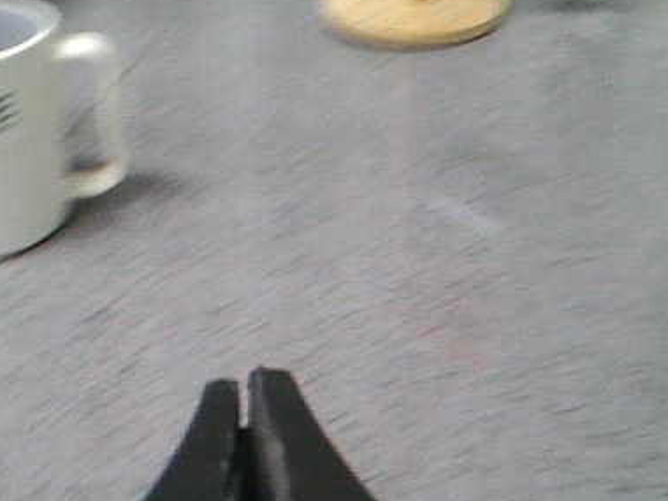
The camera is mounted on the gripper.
What's farther from the viewpoint: the point at column 373, row 81 or the point at column 493, row 250? -> point at column 373, row 81
does the camera sit more than 32 centimetres from the point at column 248, row 51 -> Yes.
Measure how far the point at column 475, row 210 and the point at column 248, row 51 are from each other. Give it in centimeters. Digits only. -> 24
